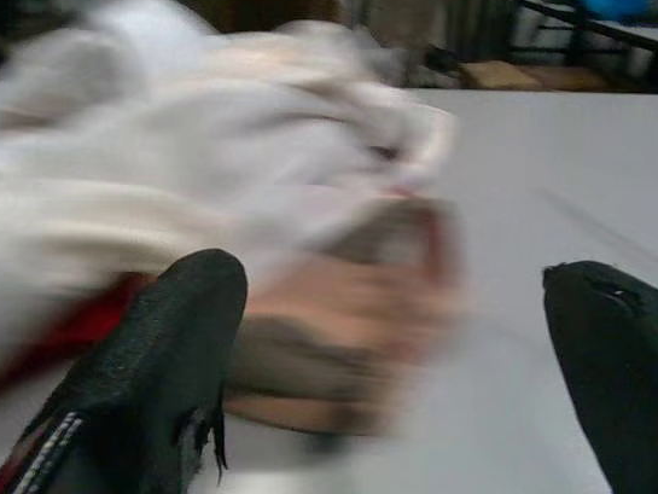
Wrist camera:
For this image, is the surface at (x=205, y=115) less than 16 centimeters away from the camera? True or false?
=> false
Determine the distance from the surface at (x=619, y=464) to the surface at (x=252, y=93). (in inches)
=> 9.0 inches
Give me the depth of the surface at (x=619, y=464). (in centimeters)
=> 7.3 centimeters
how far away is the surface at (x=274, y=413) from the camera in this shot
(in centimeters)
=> 20.7 centimeters
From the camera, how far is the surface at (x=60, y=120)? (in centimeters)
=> 28.6 centimeters
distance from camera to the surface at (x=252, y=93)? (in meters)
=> 0.254 meters
